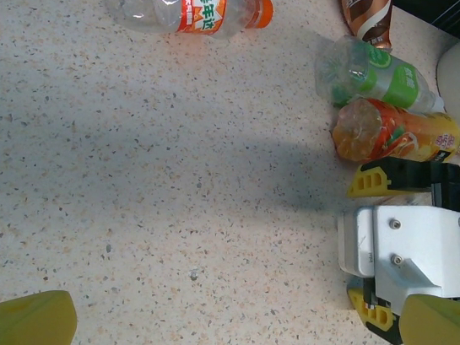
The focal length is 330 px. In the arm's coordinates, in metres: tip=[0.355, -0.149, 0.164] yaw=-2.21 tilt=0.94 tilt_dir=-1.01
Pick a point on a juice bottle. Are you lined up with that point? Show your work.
Juice bottle: pixel (401, 135)
Spot straight below the gripper: (136, 314)
Error right in the picture ≈ 0.213 m
Error up in the picture ≈ 0.161 m
Picture right, in the arm's axes = (cos(yaw), sin(yaw)) = (cos(-2.21), sin(-2.21)) = (-0.597, -0.803)
Picture up, in the arm's axes = (-sin(yaw), cos(yaw)) = (0.803, -0.597)
Move = error right * picture right + error up * picture up = 0.213 * (-0.597, -0.803) + 0.161 * (0.803, -0.597) = (0.002, -0.267) m
New position = tip + move = (0.355, -0.149) + (0.002, -0.267) = (0.357, -0.416) m
Distance to move = sqrt(0.002^2 + (-0.267)^2) = 0.267 m
Lined up (within 0.02 m)? 0.267 >= 0.02, so no
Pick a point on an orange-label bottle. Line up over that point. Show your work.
Orange-label bottle: pixel (199, 6)
Spot straight below the gripper: (136, 314)
Error right in the picture ≈ 0.013 m
Error up in the picture ≈ 0.237 m
Picture right, in the arm's axes = (cos(yaw), sin(yaw)) = (cos(-2.21), sin(-2.21)) = (-0.597, -0.803)
Picture up, in the arm's axes = (-sin(yaw), cos(yaw)) = (0.803, -0.597)
Move = error right * picture right + error up * picture up = 0.013 * (-0.597, -0.803) + 0.237 * (0.803, -0.597) = (0.183, -0.152) m
New position = tip + move = (0.355, -0.149) + (0.183, -0.152) = (0.538, -0.301) m
Distance to move = sqrt(0.183^2 + (-0.152)^2) = 0.238 m
Lined up before the move (within 0.02 m)? 0.238 >= 0.02, so no
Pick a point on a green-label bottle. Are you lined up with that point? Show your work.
Green-label bottle: pixel (376, 72)
Spot straight below the gripper: (136, 314)
Error right in the picture ≈ 0.198 m
Error up in the picture ≈ 0.232 m
Picture right, in the arm's axes = (cos(yaw), sin(yaw)) = (cos(-2.21), sin(-2.21)) = (-0.597, -0.803)
Picture up, in the arm's axes = (-sin(yaw), cos(yaw)) = (0.803, -0.597)
Move = error right * picture right + error up * picture up = 0.198 * (-0.597, -0.803) + 0.232 * (0.803, -0.597) = (0.068, -0.297) m
New position = tip + move = (0.355, -0.149) + (0.068, -0.297) = (0.423, -0.446) m
Distance to move = sqrt(0.068^2 + (-0.297)^2) = 0.305 m
Lined up (within 0.02 m)? 0.305 >= 0.02, so no
